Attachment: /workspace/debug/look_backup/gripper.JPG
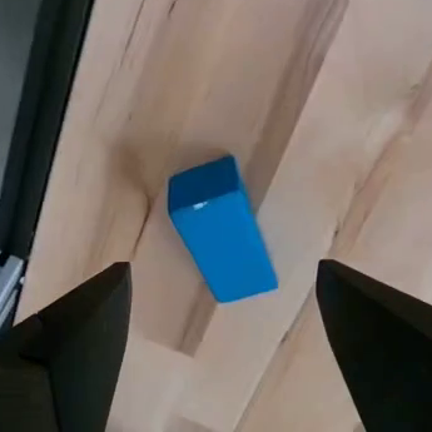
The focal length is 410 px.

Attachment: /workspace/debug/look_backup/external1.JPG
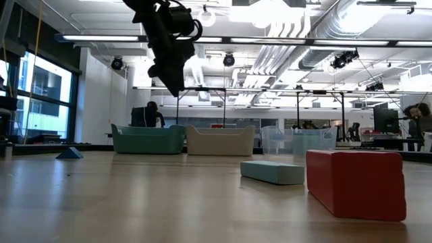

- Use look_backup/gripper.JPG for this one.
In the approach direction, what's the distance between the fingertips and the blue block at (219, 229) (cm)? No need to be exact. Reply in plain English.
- The axial distance from the jaws to the blue block at (219, 229) is 5 cm.
